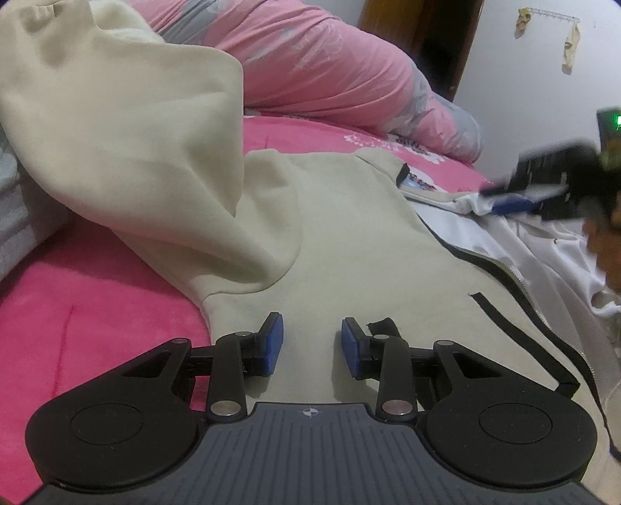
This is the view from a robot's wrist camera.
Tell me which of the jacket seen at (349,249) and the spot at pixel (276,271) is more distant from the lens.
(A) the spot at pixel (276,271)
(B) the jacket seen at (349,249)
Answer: (B)
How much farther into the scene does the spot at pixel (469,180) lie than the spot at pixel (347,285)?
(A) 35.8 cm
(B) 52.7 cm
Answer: (B)
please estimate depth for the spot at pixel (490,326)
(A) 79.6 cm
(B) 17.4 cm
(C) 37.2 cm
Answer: (B)
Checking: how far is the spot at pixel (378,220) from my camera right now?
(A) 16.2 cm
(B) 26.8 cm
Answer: (B)
